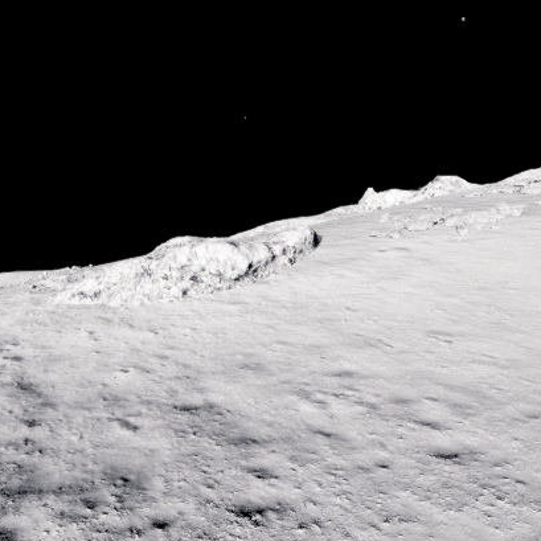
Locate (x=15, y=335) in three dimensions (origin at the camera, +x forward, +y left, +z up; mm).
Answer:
(18157, 11334, -2950)

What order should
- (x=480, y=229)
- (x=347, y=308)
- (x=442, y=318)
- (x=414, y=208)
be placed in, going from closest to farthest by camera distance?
(x=442, y=318) < (x=347, y=308) < (x=480, y=229) < (x=414, y=208)

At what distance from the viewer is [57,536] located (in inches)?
226

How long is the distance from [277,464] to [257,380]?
4.10 metres

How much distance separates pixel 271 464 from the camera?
7.65 m

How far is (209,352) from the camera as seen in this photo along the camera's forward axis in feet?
46.5

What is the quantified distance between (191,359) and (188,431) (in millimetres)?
4801

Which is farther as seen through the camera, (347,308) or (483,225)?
(483,225)

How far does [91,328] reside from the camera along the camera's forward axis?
59.3 feet

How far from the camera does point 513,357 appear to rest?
40.7ft

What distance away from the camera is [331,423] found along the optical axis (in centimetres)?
925

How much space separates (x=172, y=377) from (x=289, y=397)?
3.71 metres

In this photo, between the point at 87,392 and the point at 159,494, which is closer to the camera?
the point at 159,494

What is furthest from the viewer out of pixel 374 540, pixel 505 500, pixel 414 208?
pixel 414 208

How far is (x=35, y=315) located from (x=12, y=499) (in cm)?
1706

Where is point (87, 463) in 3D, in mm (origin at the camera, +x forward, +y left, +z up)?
(7734, 3548, -3769)

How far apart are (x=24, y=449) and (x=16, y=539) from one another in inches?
119

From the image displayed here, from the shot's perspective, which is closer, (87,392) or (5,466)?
(5,466)

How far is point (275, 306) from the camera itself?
18.7m

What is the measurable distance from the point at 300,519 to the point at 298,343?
8311mm

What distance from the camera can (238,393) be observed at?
1090 cm

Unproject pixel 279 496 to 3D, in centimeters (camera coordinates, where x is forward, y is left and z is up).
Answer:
(674, -15, -382)

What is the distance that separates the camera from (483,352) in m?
12.8
